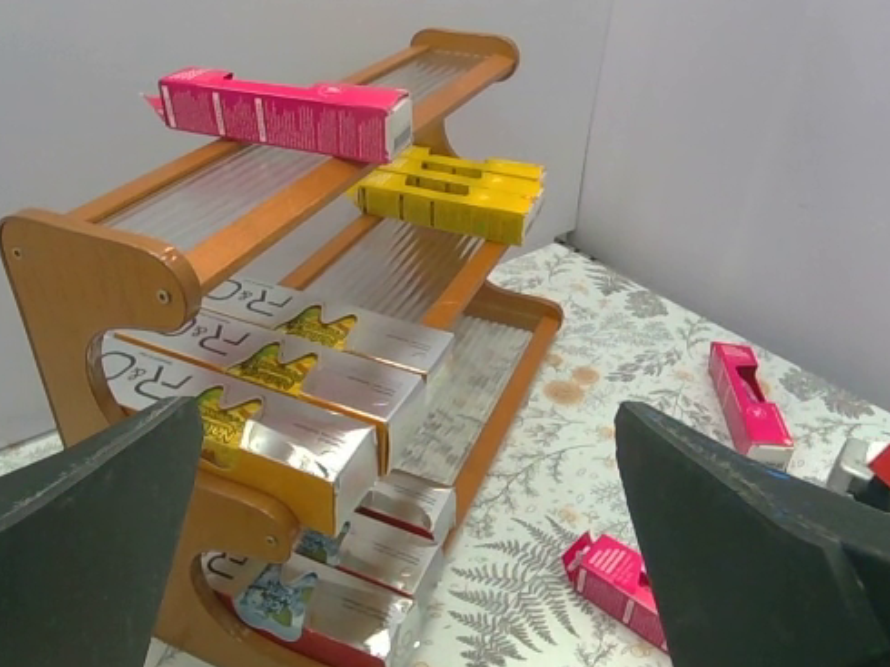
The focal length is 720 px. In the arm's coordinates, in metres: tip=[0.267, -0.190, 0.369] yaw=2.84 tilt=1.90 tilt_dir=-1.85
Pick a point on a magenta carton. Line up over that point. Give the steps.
Magenta carton: pixel (620, 578)
Where the gripper would land: below the image
Offset right in the image ≈ 0.157 m
Offset up in the image ≈ 0.215 m
Image right, in the arm's axes = (cos(yaw), sin(yaw)) = (cos(2.84), sin(2.84)) = (-0.955, 0.297)
Image up, in the arm's axes = (-sin(yaw), cos(yaw)) = (-0.297, -0.955)
Move = offset right × image right + offset up × image up = 0.157 × (-0.955, 0.297) + 0.215 × (-0.297, -0.955) = (-0.214, -0.159) m
Goal = tip + move = (0.267, -0.190) + (-0.214, -0.159) = (0.053, -0.349) m
Length of the move = √((-0.214)² + (-0.159)²) = 0.267 m
Lined up already (within 0.02 m)? 0.267 ≥ 0.02, so no
